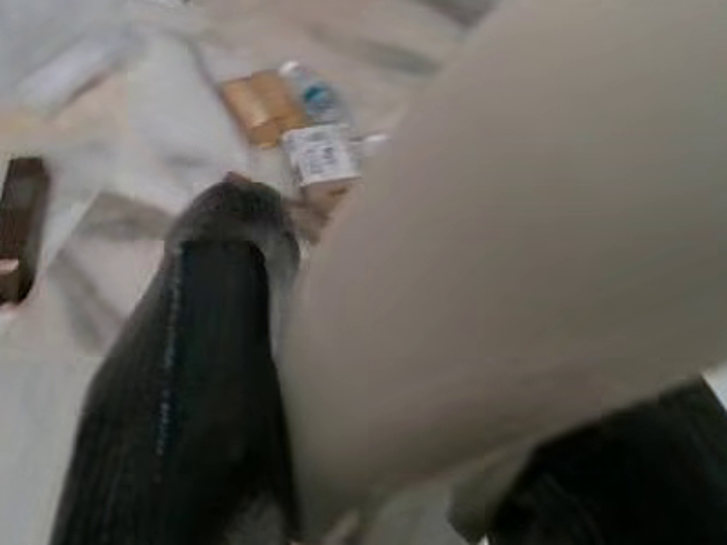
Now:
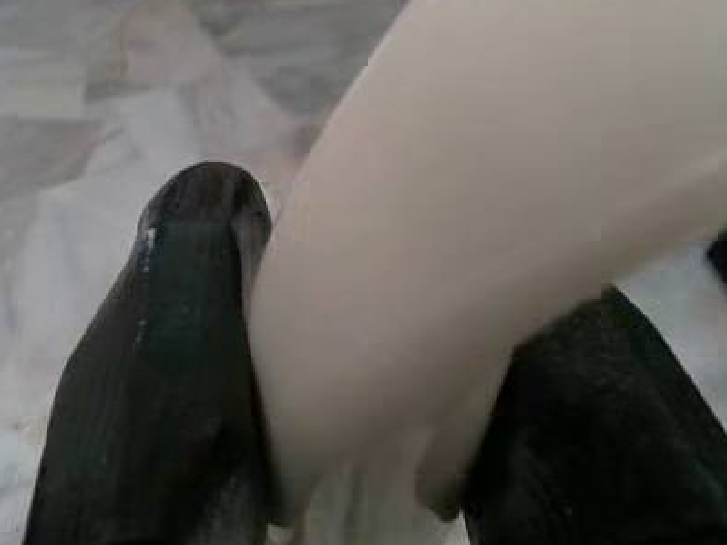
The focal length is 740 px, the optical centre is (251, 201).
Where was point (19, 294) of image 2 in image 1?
out of view
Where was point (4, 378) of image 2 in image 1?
out of view
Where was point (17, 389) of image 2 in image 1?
out of view
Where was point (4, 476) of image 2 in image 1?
out of view
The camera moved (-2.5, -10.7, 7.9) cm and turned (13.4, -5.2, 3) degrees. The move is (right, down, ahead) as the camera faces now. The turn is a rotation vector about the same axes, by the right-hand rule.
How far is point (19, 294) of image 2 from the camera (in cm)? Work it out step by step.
Match in image 1: out of view, so can't triangulate
Depth ≈ 115.5 cm
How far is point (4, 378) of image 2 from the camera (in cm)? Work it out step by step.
Match in image 1: out of view, so can't triangulate
Depth ≈ 102.4 cm
